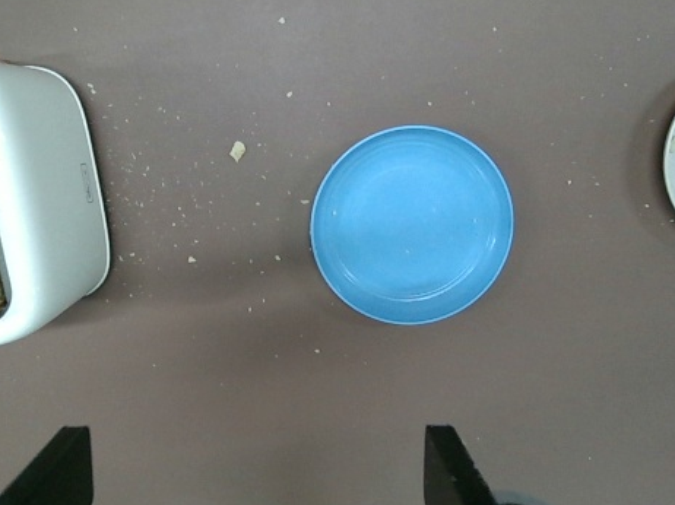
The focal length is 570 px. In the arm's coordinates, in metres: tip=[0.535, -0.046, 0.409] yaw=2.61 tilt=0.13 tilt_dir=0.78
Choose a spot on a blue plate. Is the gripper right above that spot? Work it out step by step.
Blue plate: at (412, 225)
Going straight down, the gripper lands at: (298, 198)
Gap right in the picture: about 0.114 m
Gap up in the picture: about -0.029 m
Picture right, in the arm's axes = (cos(yaw), sin(yaw)) = (cos(2.61), sin(2.61)) = (-0.862, 0.507)
Picture up, in the arm's axes = (-sin(yaw), cos(yaw)) = (-0.507, -0.862)
Move = gap right * picture right + gap up * picture up = 0.114 * (-0.862, 0.507) + (-0.029) * (-0.507, -0.862) = (-0.084, 0.083) m
Goal = tip + move = (0.535, -0.046) + (-0.084, 0.083) = (0.451, 0.037) m
Distance to move = sqrt((-0.084)^2 + 0.083^2) = 0.118 m
Lined up (within 0.02 m)? 0.118 >= 0.02, so no
